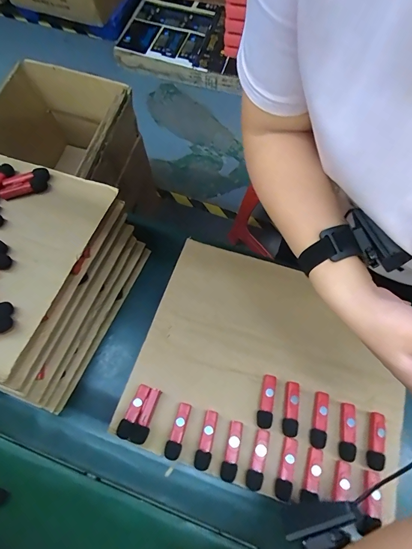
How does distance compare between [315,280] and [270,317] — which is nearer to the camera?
[315,280]

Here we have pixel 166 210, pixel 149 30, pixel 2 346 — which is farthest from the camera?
pixel 149 30

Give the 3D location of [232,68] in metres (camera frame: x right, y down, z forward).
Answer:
(0.128, -1.002, 1.598)

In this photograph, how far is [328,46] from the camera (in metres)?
0.227

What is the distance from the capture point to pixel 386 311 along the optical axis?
0.291 m

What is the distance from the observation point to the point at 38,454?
1.530ft

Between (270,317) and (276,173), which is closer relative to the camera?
(276,173)

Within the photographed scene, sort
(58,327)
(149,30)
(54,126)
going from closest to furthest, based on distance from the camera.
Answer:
(58,327)
(54,126)
(149,30)

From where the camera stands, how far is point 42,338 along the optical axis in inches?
16.53

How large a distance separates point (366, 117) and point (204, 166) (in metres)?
1.370

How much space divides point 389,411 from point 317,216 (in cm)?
27.8

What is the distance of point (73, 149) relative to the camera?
1175 mm

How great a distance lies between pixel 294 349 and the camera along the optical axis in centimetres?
45.4

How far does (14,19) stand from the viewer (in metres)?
1.698

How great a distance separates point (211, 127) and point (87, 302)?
131.2cm

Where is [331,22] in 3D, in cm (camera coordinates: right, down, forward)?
(8.2, -16.5, 21.5)

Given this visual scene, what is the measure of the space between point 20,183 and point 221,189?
42.22 inches

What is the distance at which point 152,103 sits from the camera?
1651 millimetres

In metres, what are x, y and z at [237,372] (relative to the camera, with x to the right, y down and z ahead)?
(0.042, 0.134, 0.448)

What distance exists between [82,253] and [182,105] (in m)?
1.413

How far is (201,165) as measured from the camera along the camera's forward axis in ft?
5.060

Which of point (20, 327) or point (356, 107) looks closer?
point (356, 107)

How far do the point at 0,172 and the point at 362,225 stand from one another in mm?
502
